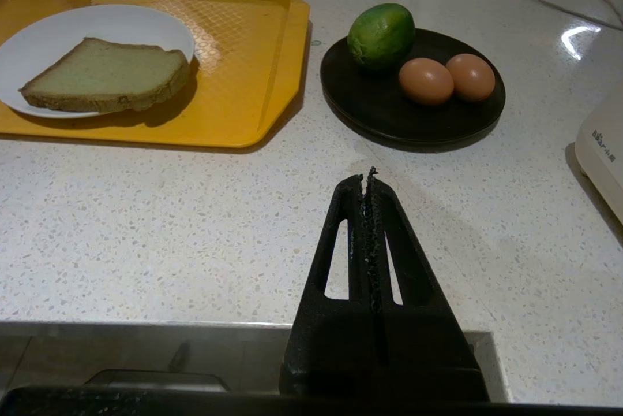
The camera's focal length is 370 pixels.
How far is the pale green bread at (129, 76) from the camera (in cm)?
36.0
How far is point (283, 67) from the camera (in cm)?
38.7
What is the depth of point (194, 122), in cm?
37.3
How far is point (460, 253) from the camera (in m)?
0.308
